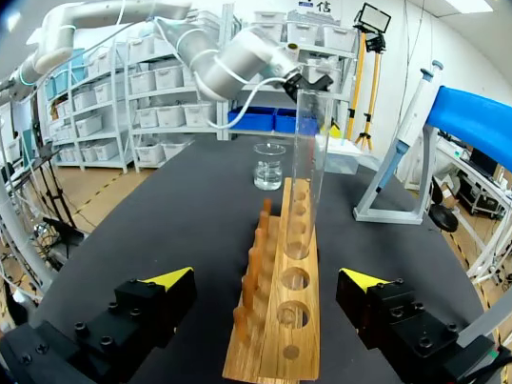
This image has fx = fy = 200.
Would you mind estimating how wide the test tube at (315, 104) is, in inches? 0.8 inches
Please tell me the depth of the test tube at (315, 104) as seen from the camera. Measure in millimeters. 99 millimeters
